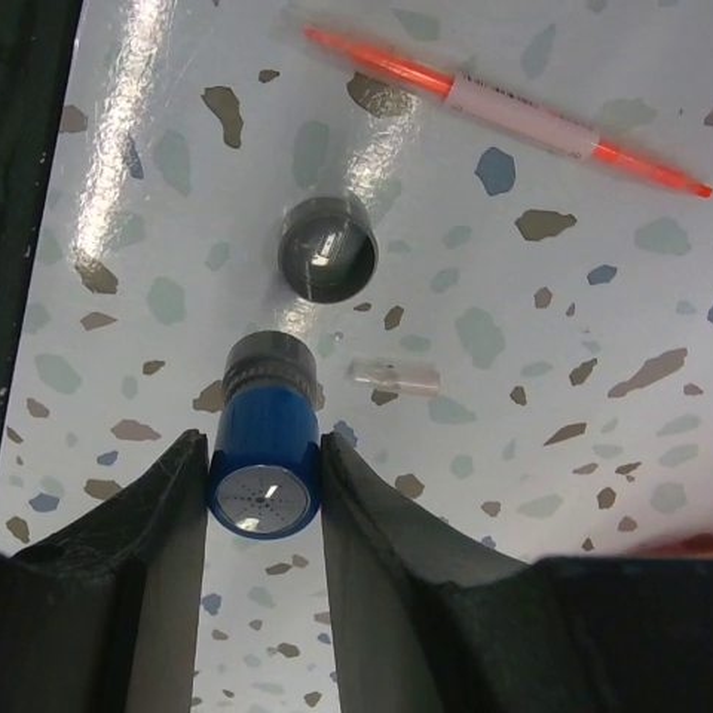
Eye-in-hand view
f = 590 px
Along the viewing direction, how far away is the speckled table at x=496, y=446?
[A] 0.037 metres [B] 0.070 metres [C] 0.250 metres [D] 0.132 metres
[C]

Need to know the nearer one: the small blue cylinder at x=262, y=431 or the orange pen at x=511, y=112.
[A] the orange pen [B] the small blue cylinder
[B]

In this image, is the dark disc at x=327, y=250 narrower than 0.02 metres?
[A] No [B] Yes
[A]

how wide would u say the small blue cylinder at x=262, y=431 is
[A] 0.024 metres [B] 0.042 metres
[A]

